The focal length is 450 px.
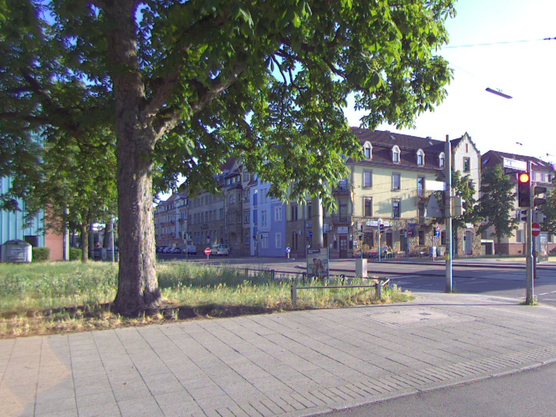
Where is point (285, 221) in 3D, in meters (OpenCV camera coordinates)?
(1.19, 1.79, 66.31)

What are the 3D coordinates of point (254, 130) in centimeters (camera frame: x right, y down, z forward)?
(-64, -220, 1376)

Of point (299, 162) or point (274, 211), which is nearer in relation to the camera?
point (299, 162)

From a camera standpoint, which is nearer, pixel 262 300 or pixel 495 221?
pixel 262 300

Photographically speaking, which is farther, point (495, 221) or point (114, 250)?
point (495, 221)

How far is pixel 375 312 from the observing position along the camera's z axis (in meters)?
8.01

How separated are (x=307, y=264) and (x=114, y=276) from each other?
678 cm

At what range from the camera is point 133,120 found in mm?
8072

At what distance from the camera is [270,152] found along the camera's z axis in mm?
12270

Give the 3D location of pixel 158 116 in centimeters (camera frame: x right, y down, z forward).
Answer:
(-207, -156, 851)

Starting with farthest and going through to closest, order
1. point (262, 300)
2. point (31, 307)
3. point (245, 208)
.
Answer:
point (245, 208), point (262, 300), point (31, 307)

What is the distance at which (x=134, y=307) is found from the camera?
25.8ft

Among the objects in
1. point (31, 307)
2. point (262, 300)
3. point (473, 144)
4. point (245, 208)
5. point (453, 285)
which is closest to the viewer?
point (31, 307)

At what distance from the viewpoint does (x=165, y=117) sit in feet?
28.1

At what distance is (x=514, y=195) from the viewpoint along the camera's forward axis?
403 inches

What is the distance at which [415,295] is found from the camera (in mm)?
10384

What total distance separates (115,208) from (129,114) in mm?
1544

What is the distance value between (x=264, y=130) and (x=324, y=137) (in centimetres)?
169

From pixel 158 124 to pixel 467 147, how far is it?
6348cm

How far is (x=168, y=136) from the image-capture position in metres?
8.59

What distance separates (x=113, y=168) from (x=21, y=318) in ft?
8.53

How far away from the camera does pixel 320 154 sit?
1060 cm

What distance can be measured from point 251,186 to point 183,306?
69699 millimetres
